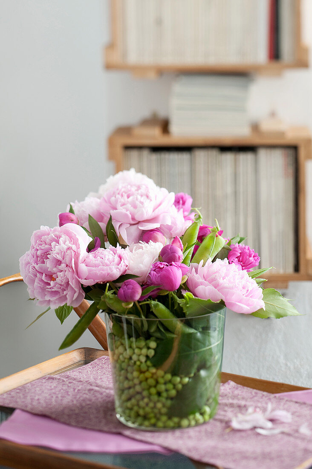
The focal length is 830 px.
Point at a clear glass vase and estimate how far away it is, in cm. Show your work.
Pixel: (166, 369)
Edges: (124, 423), (224, 308)
Apparent span = √((224 - 124)² + (423 - 308)²) = 152 px
Actual span ≈ 20.9 cm
Depth = focal length × actual span / apparent span = 830 × 20.9 / 152 = 114.1 cm
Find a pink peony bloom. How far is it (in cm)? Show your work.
Pixel: (139, 206)
Edges: (100, 187), (184, 228)
Apparent span = √((184 - 100)² + (228 - 187)²) = 93 px
Actual span ≈ 13.9 cm
Depth = focal length × actual span / apparent span = 830 × 13.9 / 93 = 124.1 cm
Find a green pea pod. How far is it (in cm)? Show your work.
Pixel: (191, 238)
Edges: (185, 264), (197, 216)
Apparent span = √((197 - 185)² + (264 - 216)²) = 49 px
Actual span ≈ 7.3 cm
Depth = focal length × actual span / apparent span = 830 × 7.3 / 49 = 123.7 cm
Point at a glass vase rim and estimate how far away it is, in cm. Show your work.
Pixel: (166, 319)
Edges: (105, 313), (225, 311)
Apparent span = √((225 - 105)² + (313 - 311)²) = 120 px
Actual span ≈ 16.3 cm
Depth = focal length × actual span / apparent span = 830 × 16.3 / 120 = 112.7 cm
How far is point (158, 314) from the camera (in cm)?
112.3
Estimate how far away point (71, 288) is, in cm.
112.9
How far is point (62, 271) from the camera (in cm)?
112.2
